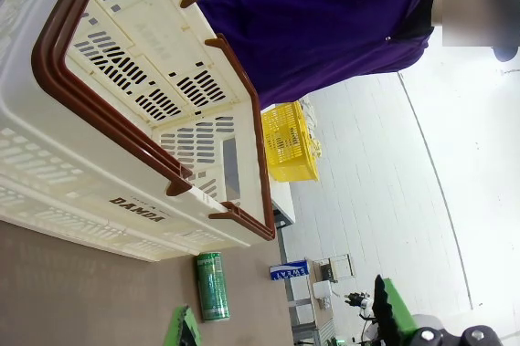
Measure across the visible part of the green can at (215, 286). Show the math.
True span ≈ 5.3 cm
Endpoints: (198, 288), (226, 285)
Span in pixels = √((226 - 198)² + (288 - 285)²) = 28 px
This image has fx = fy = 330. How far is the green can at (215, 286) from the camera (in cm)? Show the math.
Distance = focal length · true span / span in pixels = 330 · 5.3 / 28 = 62.5 cm
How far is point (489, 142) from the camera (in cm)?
371.0
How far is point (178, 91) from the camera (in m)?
0.47
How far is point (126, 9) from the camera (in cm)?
29.9
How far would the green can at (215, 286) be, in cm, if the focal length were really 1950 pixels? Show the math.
Distance = focal length · true span / span in pixels = 1950 · 5.3 / 28 = 369.1 cm
